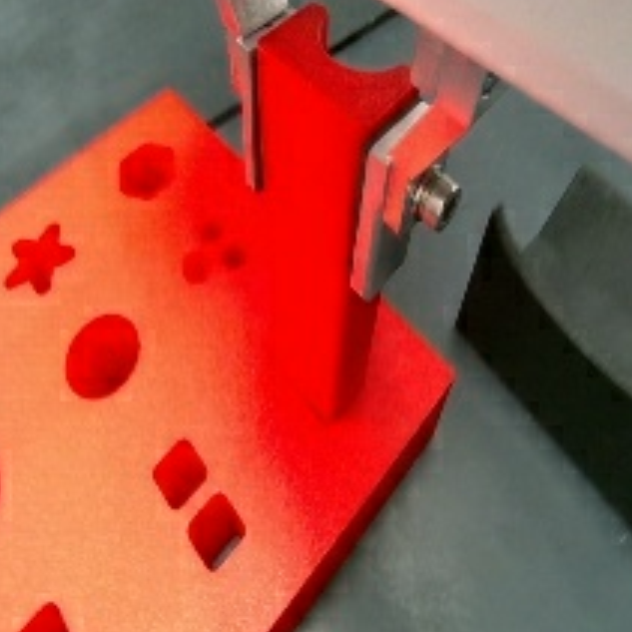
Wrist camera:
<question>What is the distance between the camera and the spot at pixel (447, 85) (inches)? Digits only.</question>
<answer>3.8</answer>
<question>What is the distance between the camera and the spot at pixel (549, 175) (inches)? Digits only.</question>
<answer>13.3</answer>
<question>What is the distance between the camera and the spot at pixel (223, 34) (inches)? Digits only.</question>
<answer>13.9</answer>
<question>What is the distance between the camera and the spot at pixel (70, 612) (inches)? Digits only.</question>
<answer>6.7</answer>
